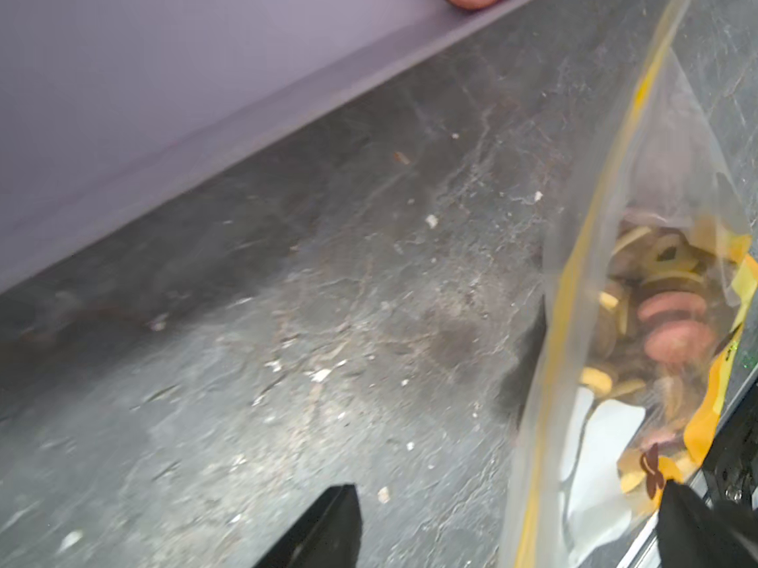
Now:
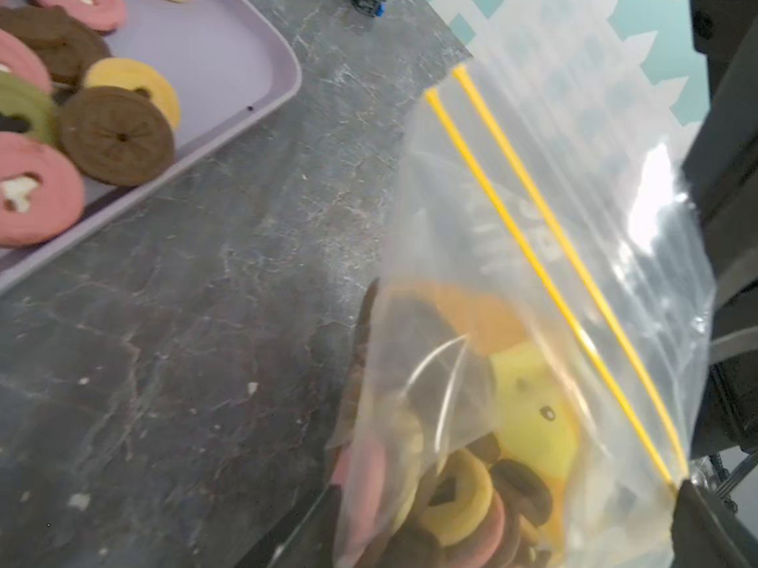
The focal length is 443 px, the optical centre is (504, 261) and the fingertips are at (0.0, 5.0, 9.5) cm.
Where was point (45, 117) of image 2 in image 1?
out of view
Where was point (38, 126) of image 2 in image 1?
out of view
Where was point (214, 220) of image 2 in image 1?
[566, 31]
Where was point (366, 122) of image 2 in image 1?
out of view
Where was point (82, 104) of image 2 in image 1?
out of view
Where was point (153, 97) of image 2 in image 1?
out of view
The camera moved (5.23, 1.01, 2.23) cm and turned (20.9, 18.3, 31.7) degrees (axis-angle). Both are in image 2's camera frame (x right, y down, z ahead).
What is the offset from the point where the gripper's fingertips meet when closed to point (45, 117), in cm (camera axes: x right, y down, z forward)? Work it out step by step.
In image 1: out of view, so can't triangulate
Estimated depth ~ 14.0 cm
Right of the camera ~ -14.6 cm
Down from the camera ~ -4.3 cm
Offset = (right, down, depth) - fingertips = (-14.6, -4.3, 14.0) - (0.0, 5.0, 9.5) = (-14.6, -9.3, 4.5) cm
Between the fingers? no
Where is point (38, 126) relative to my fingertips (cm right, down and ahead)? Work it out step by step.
In image 1: out of view, so can't triangulate
Estimated depth ~ 13.8 cm
Right of the camera ~ -14.6 cm
Down from the camera ~ -3.9 cm
Offset = (right, down, depth) - fingertips = (-14.6, -3.9, 13.8) - (0.0, 5.0, 9.5) = (-14.6, -8.9, 4.3) cm
Between the fingers? no
